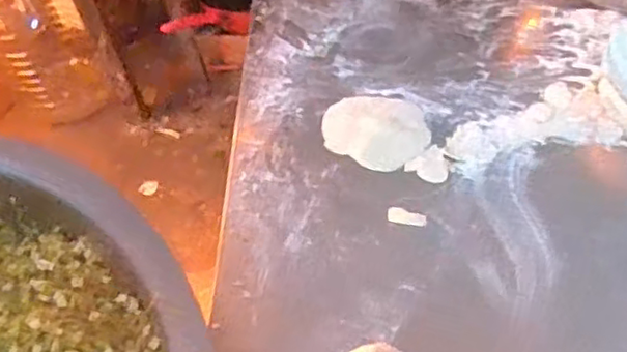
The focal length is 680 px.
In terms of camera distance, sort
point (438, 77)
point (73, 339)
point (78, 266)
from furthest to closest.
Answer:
point (438, 77) > point (78, 266) > point (73, 339)

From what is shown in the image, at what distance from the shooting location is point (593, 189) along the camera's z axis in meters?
0.672

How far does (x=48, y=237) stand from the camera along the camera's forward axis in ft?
2.333

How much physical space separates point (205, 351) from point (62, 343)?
148mm

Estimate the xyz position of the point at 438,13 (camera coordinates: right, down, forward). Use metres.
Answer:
(0.163, -0.209, 0.870)

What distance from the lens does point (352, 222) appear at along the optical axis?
2.204 ft

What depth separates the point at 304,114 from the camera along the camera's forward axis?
77.7 centimetres

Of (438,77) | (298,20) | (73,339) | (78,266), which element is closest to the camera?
(73,339)

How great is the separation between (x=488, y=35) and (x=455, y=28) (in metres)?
0.043

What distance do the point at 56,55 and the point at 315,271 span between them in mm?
1511

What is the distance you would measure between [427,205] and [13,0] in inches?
56.70

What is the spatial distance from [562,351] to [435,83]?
348 millimetres

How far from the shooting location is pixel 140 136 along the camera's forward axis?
6.244 ft

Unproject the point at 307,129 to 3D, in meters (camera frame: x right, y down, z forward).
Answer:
(-0.006, -0.051, 0.760)

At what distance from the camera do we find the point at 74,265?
0.690 metres

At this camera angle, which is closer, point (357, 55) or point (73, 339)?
point (73, 339)

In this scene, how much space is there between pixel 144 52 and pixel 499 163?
1.349 meters

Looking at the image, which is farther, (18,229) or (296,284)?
(18,229)

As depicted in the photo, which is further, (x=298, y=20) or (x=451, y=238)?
(x=298, y=20)

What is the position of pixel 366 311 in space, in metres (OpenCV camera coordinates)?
(0.048, 0.121, 0.608)

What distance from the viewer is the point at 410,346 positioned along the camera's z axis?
0.585 m

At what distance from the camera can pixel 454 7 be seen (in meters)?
0.875

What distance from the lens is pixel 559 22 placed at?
84.0 cm
